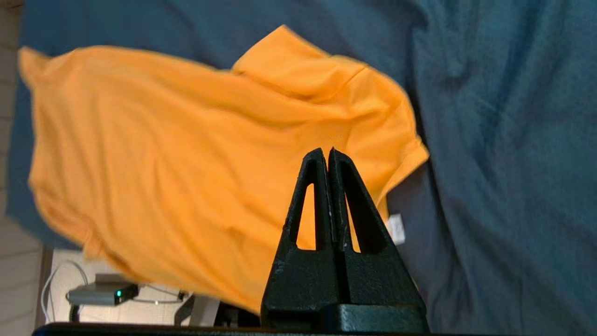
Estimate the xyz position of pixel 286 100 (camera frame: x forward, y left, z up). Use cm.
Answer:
(32.9, 1.6, 7.6)

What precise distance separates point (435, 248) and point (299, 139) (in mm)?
178

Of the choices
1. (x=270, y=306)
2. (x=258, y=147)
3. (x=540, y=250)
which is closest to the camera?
(x=270, y=306)

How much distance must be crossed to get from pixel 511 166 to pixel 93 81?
544 mm

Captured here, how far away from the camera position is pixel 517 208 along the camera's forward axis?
26.8 cm

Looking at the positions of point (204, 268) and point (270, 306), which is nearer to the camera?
point (270, 306)

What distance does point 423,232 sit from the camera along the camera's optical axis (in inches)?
11.38

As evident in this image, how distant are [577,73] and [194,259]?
443 millimetres

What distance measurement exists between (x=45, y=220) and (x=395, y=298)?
59.8cm

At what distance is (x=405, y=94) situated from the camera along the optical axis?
0.30 m

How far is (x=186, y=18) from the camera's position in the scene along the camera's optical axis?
1.318 feet

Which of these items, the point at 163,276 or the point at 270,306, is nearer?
the point at 270,306

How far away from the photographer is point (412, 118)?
0.964 feet

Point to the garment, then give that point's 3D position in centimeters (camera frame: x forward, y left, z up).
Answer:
[187,153], at (37.4, 14.3, 2.0)

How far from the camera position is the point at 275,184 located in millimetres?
337

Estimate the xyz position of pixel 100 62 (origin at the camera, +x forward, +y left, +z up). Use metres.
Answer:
(0.434, 0.295, 0.157)

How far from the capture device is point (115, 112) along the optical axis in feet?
1.40

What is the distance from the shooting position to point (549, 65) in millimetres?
266
